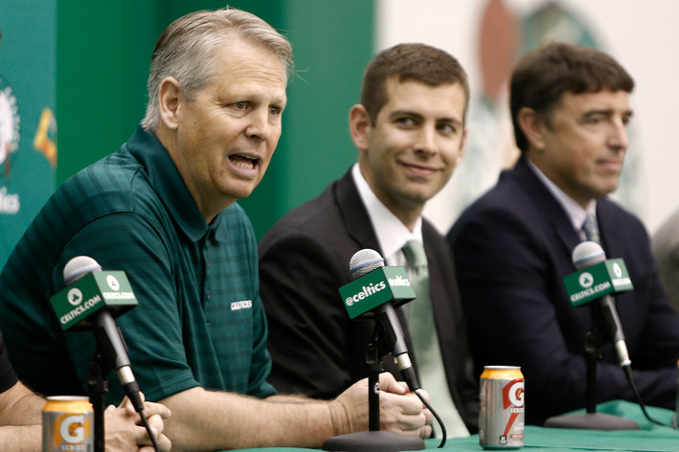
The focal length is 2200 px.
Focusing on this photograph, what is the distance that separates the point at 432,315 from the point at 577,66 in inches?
61.8

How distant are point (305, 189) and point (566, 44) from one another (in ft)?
6.81

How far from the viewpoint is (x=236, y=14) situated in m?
6.09

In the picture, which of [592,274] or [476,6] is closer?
[592,274]

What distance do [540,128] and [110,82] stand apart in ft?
7.69

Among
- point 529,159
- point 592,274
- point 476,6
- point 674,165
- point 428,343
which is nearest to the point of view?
point 592,274

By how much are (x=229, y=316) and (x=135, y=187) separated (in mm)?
749

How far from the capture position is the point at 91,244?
17.3ft

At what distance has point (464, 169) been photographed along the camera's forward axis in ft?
43.1

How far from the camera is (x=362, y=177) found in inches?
308

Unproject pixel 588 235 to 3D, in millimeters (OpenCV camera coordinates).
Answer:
(967, 35, 8531)

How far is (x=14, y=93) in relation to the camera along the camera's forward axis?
20.7 feet

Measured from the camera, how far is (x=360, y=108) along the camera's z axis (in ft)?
26.9

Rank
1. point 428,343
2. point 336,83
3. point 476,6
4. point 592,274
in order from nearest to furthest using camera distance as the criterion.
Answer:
1. point 592,274
2. point 428,343
3. point 336,83
4. point 476,6

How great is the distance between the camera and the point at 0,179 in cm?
619

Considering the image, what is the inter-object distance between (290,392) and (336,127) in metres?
4.29

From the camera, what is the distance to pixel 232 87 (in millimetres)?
5914

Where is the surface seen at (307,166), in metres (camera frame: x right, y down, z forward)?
(-0.15, -0.29, 10.66)

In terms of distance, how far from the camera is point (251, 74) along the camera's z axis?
19.7 feet

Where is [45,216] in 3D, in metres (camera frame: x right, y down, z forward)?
(-0.73, -0.02, 5.49)

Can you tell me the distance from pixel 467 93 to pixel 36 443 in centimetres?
380

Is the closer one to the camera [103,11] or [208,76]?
[208,76]

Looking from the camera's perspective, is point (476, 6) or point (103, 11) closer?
point (103, 11)
